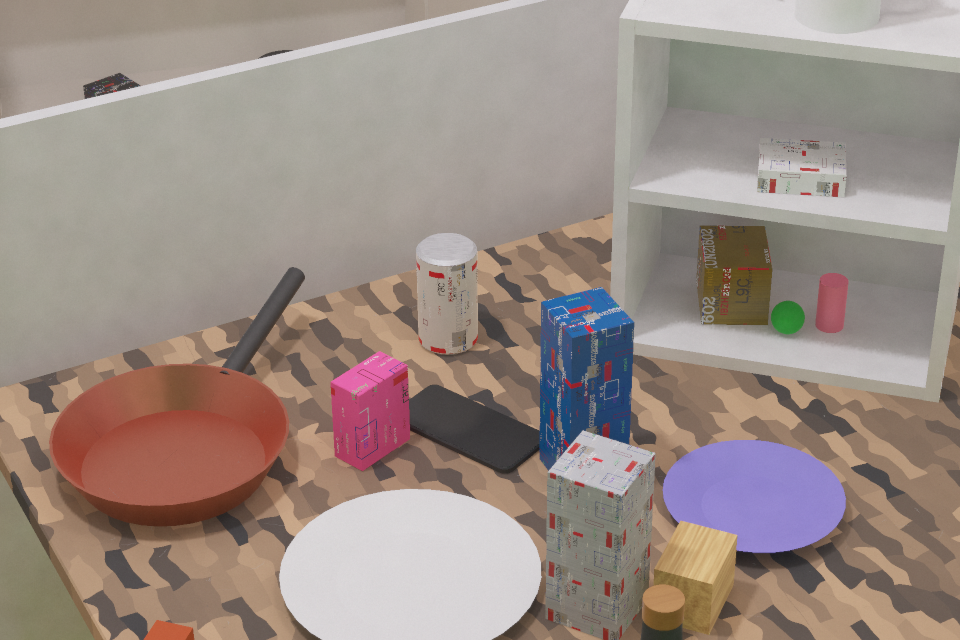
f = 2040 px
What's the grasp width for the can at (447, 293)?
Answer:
Looks like 0.06 meters.
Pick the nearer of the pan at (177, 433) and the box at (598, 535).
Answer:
Closer: the box
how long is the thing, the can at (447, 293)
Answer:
It measures roughly 0.13 meters.
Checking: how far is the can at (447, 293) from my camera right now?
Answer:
Roughly 2.19 meters.
